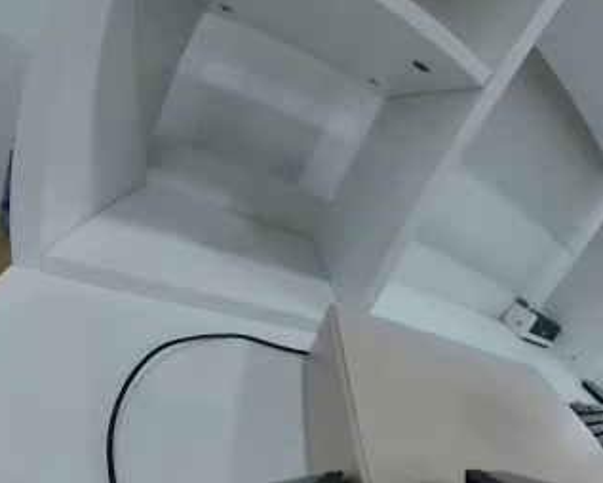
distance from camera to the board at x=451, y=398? 11.1 cm.
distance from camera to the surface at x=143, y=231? 29.8 cm.
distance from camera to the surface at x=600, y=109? 36.7 cm.
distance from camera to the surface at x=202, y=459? 11.8 cm.
